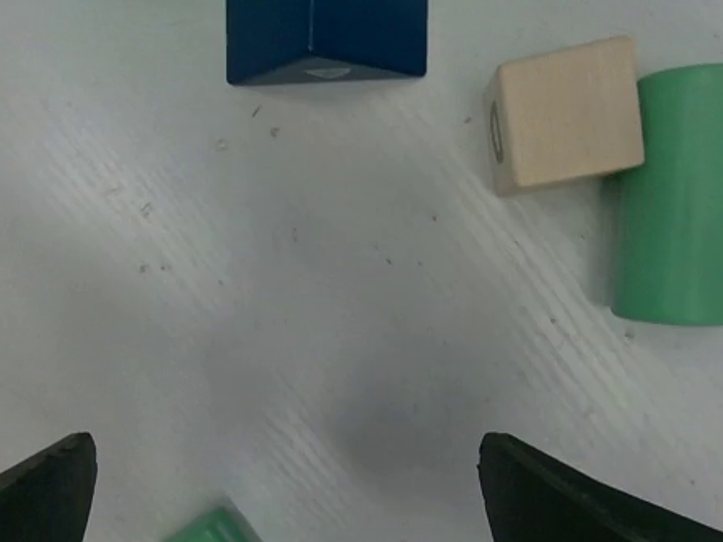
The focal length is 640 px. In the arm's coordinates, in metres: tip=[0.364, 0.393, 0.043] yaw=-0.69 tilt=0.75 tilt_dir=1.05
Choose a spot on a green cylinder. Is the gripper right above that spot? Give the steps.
Green cylinder: pixel (683, 191)
Spot straight below the gripper: (319, 388)
Offset right in the picture ~ 0.091 m
Offset up in the picture ~ 0.055 m
Picture right, in the arm's axes = (cos(yaw), sin(yaw)) = (cos(-0.69), sin(-0.69)) = (0.771, -0.637)
Picture up, in the arm's axes = (-sin(yaw), cos(yaw)) = (0.637, 0.771)
Move = offset right * picture right + offset up * picture up = 0.091 * (0.771, -0.637) + 0.055 * (0.637, 0.771) = (0.105, -0.016) m
Target = tip + move = (0.364, 0.393) + (0.105, -0.016) = (0.469, 0.377) m
Length of the move = sqrt(0.105**2 + (-0.016)**2) = 0.106 m
Lined up (within 0.02 m)? 0.106 >= 0.02, so no
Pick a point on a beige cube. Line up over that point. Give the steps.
Beige cube: pixel (564, 113)
Spot straight below the gripper: (319, 388)
Offset right in the picture ~ 0.063 m
Offset up in the picture ~ 0.074 m
Picture right, in the arm's axes = (cos(yaw), sin(yaw)) = (cos(-0.69), sin(-0.69)) = (0.771, -0.637)
Picture up, in the arm's axes = (-sin(yaw), cos(yaw)) = (0.637, 0.771)
Move = offset right * picture right + offset up * picture up = 0.063 * (0.771, -0.637) + 0.074 * (0.637, 0.771) = (0.096, 0.017) m
Target = tip + move = (0.364, 0.393) + (0.096, 0.017) = (0.460, 0.410) m
Length of the move = sqrt(0.096**2 + 0.017**2) = 0.097 m
Lined up to begin with (within 0.02 m)? 0.097 >= 0.02, so no
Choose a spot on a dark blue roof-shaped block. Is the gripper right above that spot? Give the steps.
Dark blue roof-shaped block: pixel (326, 17)
Spot straight below the gripper: (319, 388)
Offset right in the picture ~ 0.005 m
Offset up in the picture ~ 0.101 m
Picture right, in the arm's axes = (cos(yaw), sin(yaw)) = (cos(-0.69), sin(-0.69)) = (0.771, -0.637)
Picture up, in the arm's axes = (-sin(yaw), cos(yaw)) = (0.637, 0.771)
Move = offset right * picture right + offset up * picture up = 0.005 * (0.771, -0.637) + 0.101 * (0.637, 0.771) = (0.068, 0.075) m
Target = tip + move = (0.364, 0.393) + (0.068, 0.075) = (0.432, 0.468) m
Length of the move = sqrt(0.068**2 + 0.075**2) = 0.101 m
Lined up (within 0.02 m)? 0.101 >= 0.02, so no
